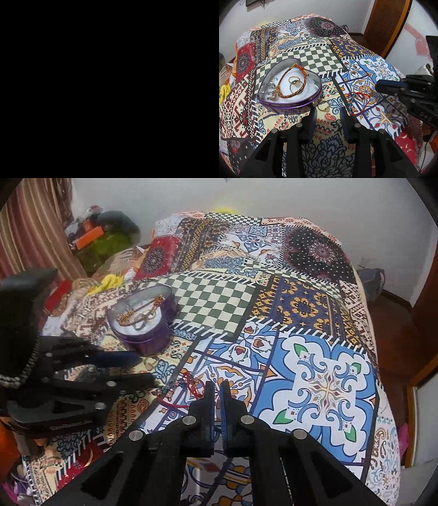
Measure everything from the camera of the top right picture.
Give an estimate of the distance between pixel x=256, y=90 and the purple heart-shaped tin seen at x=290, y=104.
0.106 m.
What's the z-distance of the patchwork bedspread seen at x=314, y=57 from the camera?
0.193 m.
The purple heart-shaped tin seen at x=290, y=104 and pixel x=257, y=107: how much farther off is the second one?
0.022 m.
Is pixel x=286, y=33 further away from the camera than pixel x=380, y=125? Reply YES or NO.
YES.
